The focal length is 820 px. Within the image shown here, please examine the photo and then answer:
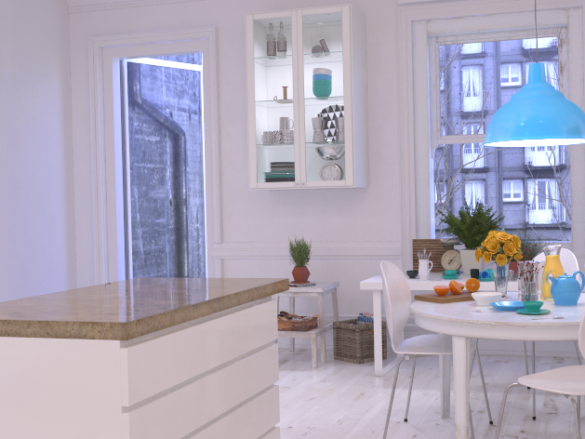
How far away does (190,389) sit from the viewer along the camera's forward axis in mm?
2412

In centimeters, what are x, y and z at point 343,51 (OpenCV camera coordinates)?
(37, -120, 589)

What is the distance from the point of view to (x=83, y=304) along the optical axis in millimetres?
2513

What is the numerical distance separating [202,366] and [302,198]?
403 centimetres

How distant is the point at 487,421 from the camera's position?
13.6 feet

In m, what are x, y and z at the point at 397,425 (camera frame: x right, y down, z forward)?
(0.53, 1.04, 4.13)

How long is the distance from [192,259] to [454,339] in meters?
4.57

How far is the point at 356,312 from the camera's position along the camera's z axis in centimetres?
632

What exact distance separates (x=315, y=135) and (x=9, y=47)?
96.7 inches

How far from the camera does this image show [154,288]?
293cm

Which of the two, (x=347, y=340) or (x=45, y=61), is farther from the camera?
(x=45, y=61)

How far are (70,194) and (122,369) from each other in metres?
5.24

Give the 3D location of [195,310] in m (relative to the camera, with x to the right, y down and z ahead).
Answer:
(-0.28, 0.27, 2.45)

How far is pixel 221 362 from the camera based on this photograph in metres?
2.61

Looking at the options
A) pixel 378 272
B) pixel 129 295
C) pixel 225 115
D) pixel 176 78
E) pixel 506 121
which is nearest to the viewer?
pixel 129 295

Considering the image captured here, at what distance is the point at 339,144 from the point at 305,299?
4.27ft

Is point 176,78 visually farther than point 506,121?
Yes

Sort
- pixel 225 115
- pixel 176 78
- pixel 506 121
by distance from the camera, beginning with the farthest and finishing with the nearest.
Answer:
1. pixel 176 78
2. pixel 225 115
3. pixel 506 121

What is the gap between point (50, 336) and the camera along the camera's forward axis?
2.17m

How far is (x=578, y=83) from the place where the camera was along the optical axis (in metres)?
5.75

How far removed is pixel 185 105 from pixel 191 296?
5.26m

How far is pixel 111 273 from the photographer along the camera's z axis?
7.11 meters
